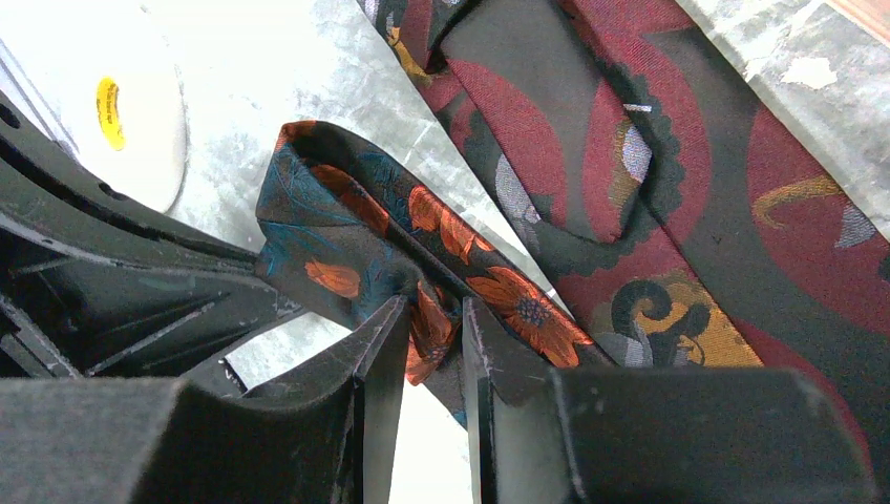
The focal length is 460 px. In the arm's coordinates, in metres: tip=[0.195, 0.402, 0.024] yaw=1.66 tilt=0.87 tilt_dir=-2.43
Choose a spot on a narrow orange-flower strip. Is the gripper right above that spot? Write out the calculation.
Narrow orange-flower strip: at (514, 296)
Where the gripper would land: (435, 307)
Offset right in the picture ≈ 0.026 m
Offset up in the picture ≈ 0.007 m
Picture right, in the arm's axes = (cos(yaw), sin(yaw)) = (cos(1.66), sin(1.66)) = (-0.089, 0.996)
Picture up, in the arm's axes = (-sin(yaw), cos(yaw)) = (-0.996, -0.089)
Move = offset right · picture right + offset up · picture up = 0.026 · (-0.089, 0.996) + 0.007 · (-0.996, -0.089) = (-0.009, 0.025) m
Target = tip + move = (0.195, 0.402) + (-0.009, 0.025) = (0.186, 0.427) m
Length of the move = √((-0.009)² + 0.025²) = 0.027 m
Lined up (within 0.02 m)? 0.027 ≥ 0.02, so no
